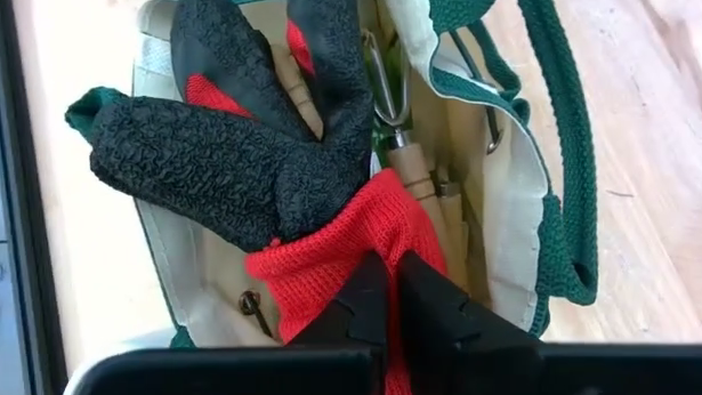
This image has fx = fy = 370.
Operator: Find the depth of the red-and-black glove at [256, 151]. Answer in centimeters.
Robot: 10.2 cm
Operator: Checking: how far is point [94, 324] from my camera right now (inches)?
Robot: 11.4 in
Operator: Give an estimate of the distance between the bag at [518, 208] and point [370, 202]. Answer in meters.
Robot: 0.042 m
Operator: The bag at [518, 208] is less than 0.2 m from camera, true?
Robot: yes
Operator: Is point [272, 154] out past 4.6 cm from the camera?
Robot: yes
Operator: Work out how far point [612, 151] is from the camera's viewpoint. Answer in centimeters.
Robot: 21.1 cm
